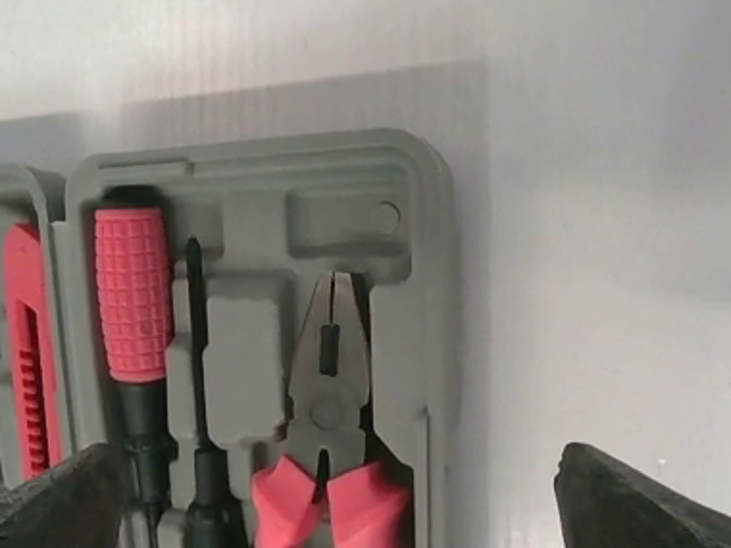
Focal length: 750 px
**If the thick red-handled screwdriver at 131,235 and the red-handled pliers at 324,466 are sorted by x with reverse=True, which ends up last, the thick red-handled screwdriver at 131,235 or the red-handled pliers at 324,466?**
the thick red-handled screwdriver

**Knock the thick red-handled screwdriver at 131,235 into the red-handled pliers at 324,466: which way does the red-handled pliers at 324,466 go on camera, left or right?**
right

